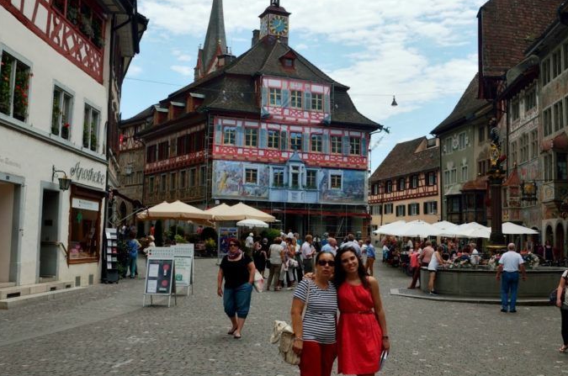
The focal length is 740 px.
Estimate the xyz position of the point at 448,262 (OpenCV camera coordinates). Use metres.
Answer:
(5.95, 2.70, 26.60)

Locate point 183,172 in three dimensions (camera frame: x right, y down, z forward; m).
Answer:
(-7.82, -1.20, 58.48)

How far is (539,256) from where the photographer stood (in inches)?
1378

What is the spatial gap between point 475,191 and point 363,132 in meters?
11.4

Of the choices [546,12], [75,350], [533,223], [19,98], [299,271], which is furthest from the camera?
[546,12]

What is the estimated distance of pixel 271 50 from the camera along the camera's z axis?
60.3 meters

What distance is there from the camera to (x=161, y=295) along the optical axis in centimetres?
1929

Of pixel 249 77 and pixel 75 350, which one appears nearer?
pixel 75 350

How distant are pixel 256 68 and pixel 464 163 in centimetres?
1776

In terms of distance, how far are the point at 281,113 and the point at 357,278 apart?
1963 inches

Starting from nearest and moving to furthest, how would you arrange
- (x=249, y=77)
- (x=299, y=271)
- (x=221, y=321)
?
(x=221, y=321) → (x=299, y=271) → (x=249, y=77)

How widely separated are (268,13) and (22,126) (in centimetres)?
5183

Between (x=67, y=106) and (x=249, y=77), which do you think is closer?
(x=67, y=106)

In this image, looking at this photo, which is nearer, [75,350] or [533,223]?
[75,350]

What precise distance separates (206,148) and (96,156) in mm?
30262

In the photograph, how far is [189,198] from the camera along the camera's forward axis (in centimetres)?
5652

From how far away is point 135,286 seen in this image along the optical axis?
2338 cm

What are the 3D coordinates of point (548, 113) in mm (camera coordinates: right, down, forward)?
(13443, -3762, 37058)

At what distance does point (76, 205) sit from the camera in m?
22.1

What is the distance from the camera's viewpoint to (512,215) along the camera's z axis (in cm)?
4317

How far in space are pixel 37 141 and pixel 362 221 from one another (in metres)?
40.8

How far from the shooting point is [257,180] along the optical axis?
54598mm

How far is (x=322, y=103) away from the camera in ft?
188
